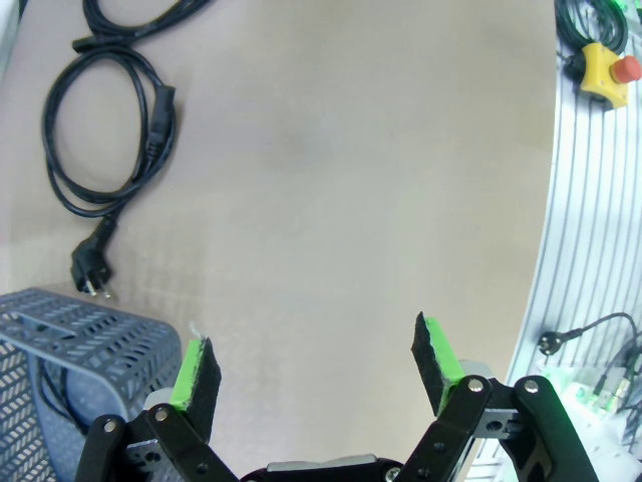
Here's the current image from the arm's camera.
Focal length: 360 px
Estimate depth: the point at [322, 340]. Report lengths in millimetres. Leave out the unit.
303

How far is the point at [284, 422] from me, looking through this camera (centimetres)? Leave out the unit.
31.3

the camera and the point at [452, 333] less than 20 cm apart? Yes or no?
No.

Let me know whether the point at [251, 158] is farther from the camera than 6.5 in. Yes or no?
Yes.

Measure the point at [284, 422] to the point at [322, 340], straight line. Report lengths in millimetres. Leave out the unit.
92

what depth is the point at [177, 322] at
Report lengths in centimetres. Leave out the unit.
30.2

